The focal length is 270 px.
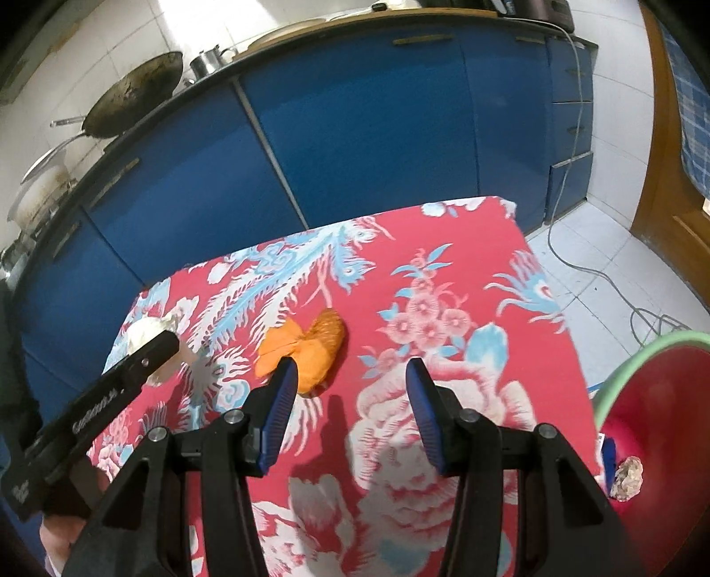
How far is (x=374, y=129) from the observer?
18.37 inches

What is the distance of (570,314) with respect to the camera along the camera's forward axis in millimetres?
655

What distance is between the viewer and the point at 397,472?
0.410 ft

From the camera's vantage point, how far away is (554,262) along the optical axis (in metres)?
0.786

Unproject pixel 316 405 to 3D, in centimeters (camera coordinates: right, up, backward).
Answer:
(-2.4, -7.3, -16.8)

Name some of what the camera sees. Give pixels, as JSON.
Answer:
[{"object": "crumpled scrap", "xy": [628, 477]}, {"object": "cable", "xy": [576, 267]}]

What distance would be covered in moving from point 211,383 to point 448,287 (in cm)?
21.2

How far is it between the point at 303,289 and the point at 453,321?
134 mm

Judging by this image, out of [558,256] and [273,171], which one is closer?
[273,171]

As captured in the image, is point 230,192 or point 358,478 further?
point 230,192

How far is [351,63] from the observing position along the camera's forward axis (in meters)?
0.360

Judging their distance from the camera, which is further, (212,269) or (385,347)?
(212,269)

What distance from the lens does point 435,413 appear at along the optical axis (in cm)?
7.9

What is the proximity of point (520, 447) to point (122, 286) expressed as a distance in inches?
27.12

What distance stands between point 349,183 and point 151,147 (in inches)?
15.73

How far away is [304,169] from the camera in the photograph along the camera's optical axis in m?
0.477

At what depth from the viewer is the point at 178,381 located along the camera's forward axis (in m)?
0.221

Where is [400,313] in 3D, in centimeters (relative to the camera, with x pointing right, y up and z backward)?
(3.4, -1.4, -19.4)
